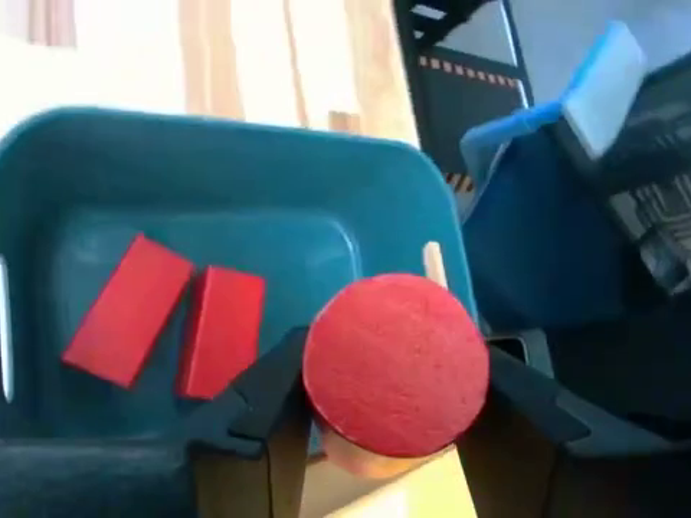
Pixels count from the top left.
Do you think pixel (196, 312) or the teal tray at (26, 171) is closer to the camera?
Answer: Looks like the teal tray at (26, 171).
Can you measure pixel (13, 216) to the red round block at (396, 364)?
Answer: It's about 16.0cm.
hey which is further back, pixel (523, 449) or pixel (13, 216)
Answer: Pixel (13, 216).
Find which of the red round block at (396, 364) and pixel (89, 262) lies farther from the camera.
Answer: pixel (89, 262)
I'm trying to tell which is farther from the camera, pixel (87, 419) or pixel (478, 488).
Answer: The farther one is pixel (87, 419).
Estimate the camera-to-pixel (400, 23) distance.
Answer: About 39.3cm.
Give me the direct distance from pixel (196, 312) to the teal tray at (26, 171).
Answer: Best guess: 9.0cm.
